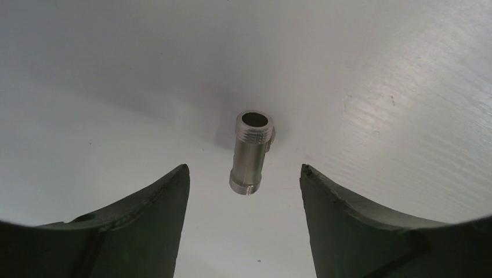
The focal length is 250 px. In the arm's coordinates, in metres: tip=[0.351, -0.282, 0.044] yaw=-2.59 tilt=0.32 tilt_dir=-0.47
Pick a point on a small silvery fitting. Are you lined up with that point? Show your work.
Small silvery fitting: pixel (251, 153)
Where the gripper would land: (244, 169)
Offset right in the image: about 0.004 m
Offset up in the image: about 0.014 m
Image right, in the arm's axes = (cos(yaw), sin(yaw)) = (cos(-2.59), sin(-2.59)) = (-0.852, -0.524)
Image up, in the arm's axes = (-sin(yaw), cos(yaw)) = (0.524, -0.852)
Move = offset right * image right + offset up * image up = 0.004 * (-0.852, -0.524) + 0.014 * (0.524, -0.852) = (0.004, -0.014) m
Goal = tip + move = (0.351, -0.282) + (0.004, -0.014) = (0.355, -0.296) m
Distance to move = sqrt(0.004^2 + (-0.014)^2) = 0.015 m
Lined up (within 0.02 m)? 0.015 < 0.02, so yes
